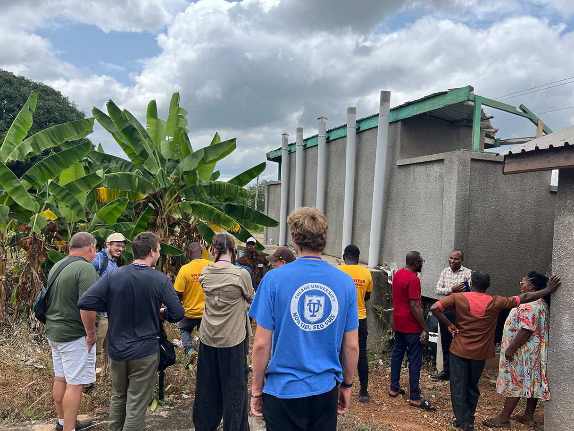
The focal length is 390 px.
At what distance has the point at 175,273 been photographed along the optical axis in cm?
779

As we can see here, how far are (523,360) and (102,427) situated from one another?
174 inches

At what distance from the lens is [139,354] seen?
313 cm

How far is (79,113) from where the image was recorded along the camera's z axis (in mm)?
25828

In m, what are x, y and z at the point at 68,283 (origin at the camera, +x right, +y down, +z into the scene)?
(-1.99, 0.62, 3.53)

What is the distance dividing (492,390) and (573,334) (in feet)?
6.57

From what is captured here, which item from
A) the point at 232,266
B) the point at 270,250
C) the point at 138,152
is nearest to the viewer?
the point at 232,266

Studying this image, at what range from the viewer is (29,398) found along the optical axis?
4.56 m

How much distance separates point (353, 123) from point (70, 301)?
608cm

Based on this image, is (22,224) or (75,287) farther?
(22,224)

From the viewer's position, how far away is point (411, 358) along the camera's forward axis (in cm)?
469

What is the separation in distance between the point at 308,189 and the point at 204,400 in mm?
7144

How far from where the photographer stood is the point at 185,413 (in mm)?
4301

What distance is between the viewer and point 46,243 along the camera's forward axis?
6.48 meters

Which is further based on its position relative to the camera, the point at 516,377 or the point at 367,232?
the point at 367,232

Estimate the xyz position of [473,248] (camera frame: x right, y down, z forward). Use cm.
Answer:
(280, 49, 579)

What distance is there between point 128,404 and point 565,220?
4.40 m

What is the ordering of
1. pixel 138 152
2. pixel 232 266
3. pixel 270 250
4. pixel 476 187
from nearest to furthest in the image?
pixel 232 266 < pixel 476 187 < pixel 138 152 < pixel 270 250

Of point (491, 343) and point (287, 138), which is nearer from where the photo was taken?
point (491, 343)

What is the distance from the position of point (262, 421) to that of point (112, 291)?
2239 mm

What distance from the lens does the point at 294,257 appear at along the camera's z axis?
505cm

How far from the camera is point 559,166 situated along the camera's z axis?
12.0 ft

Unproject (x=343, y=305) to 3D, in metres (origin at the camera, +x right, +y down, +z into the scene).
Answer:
(0.32, 0.51, 2.18)
